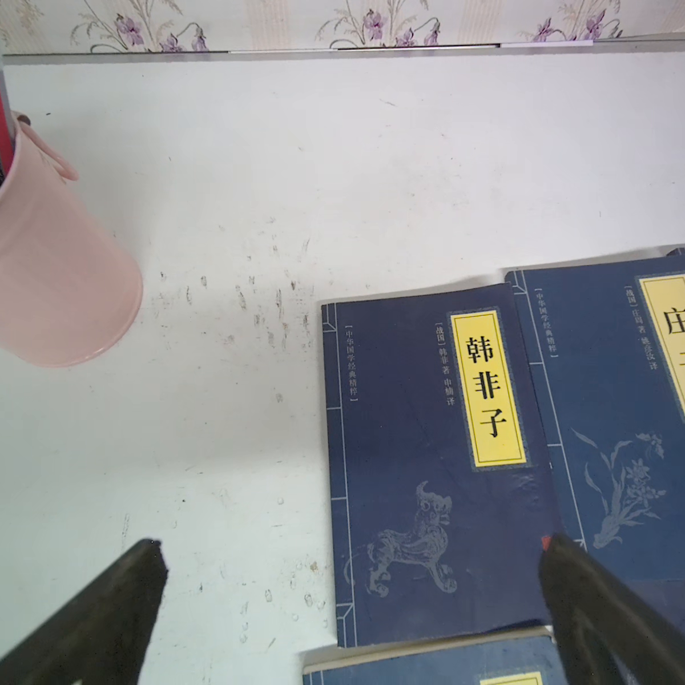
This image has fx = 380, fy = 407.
(1) In the photo, does the blue cover located at (682, 500) appear to the left of the hand?
Solution: No
(2) Would a move to the left bring the gripper in line with the book located at (442, 491)?
Solution: No
(3) Camera-to-book located at (442, 491) range?
Solution: Around 22.0 cm.
(4) Quick check: fingertips to the blue cover located at (682, 500), along the approach axis, how far?
Solution: About 9.3 cm, forward only.
